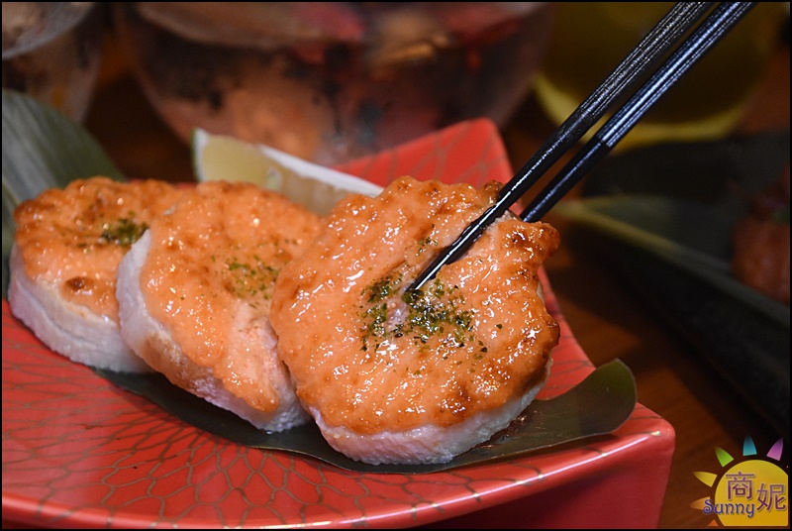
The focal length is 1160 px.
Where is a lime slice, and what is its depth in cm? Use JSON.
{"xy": [274, 170], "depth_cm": 27.1}
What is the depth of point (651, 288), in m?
0.28
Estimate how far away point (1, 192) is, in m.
0.25
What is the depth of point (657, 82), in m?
0.20
